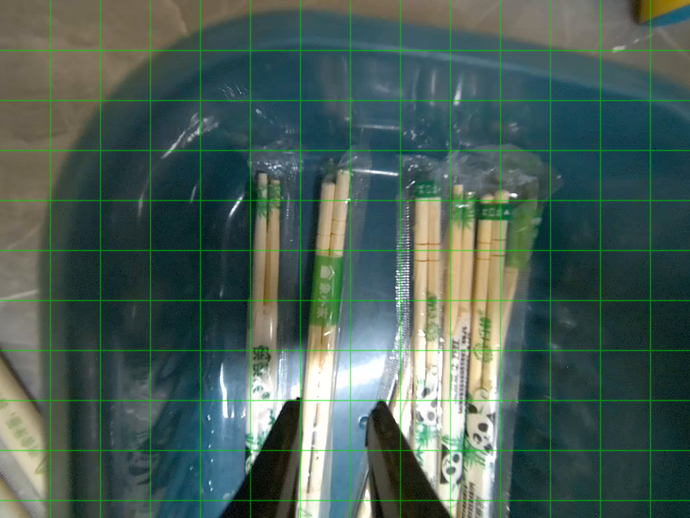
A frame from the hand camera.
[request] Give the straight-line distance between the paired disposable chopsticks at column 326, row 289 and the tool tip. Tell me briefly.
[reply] Roughly 4.2 cm.
